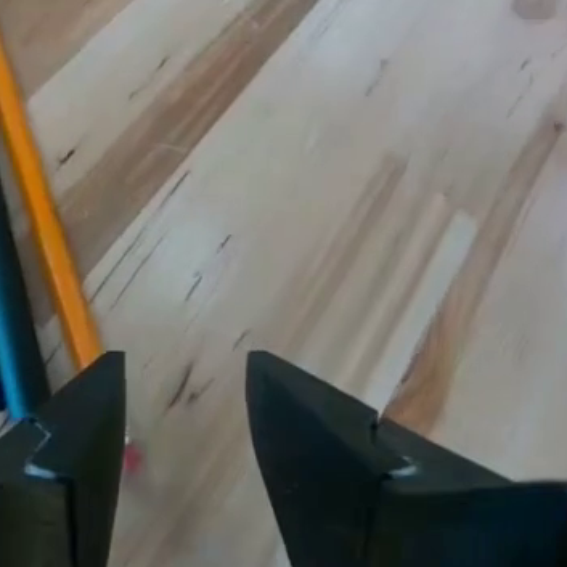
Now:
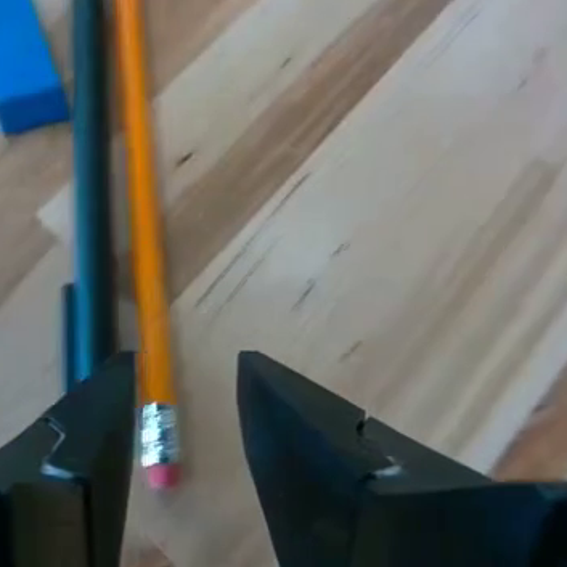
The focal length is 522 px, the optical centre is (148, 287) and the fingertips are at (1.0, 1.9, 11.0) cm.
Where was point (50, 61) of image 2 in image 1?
out of view
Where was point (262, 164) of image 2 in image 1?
[145, 161]
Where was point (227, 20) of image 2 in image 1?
[102, 20]
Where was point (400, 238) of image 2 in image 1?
[279, 228]
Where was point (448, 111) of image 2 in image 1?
[315, 109]
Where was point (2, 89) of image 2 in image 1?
out of view
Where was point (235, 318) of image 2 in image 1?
[129, 311]
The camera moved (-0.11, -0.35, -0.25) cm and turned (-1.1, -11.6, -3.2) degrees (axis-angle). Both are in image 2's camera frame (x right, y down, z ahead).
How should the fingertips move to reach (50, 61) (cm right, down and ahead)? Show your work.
Same point in image 1: out of view, so can't triangulate
Depth by eye: about 14.5 cm
Right of the camera = (x - centre x) * depth / focal length = (50 - 148) * 14.5 / 522 = -2.7 cm
Down from the camera = (y - centre y) * depth / focal length = (61 - 287) * 14.5 / 522 = -6.3 cm
From the fingertips = (right, down, depth) - fingertips = (-2.7, -6.3, 14.5) - (1.0, 1.9, 11.0) = (-3.7, -8.2, 3.5) cm
Would closing now pinch that exact spot? no
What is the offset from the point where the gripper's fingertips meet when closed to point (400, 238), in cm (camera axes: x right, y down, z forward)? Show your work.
Same point in image 1: (279, 228)
Lens distortion: small
Corrected for the turn = (279, 228) rotated by (1.1, 11.6, 3.2) degrees = (403, 224)
Disparity in y = 224 - 238 = -14 px
Pixels from centre = 224 - 287 = -63 px
Depth = (focal length * move down - pixels from centre * move ahead) / disparity = (522 * (-0.35) - (-63) * (-0.25)) / (-14) = (-182.7 - 15.75) / (-14) = -198.45 / (-14) = 14.2 cm
Right of the camera = (x - centre x) * depth / focal length = (400 - 148) * 14.2 / 522 = 6.9 cm
Down from the camera = (y - centre y) * depth / focal length = (238 - 287) * 14.2 / 522 = -1.3 cm
From the fingertips = (right, down, depth) - fingertips = (6.9, -1.3, 14.2) - (1.0, 1.9, 11.0) = (5.9, -3.2, 3.2) cm
Would closing now pinch that exact spot? no
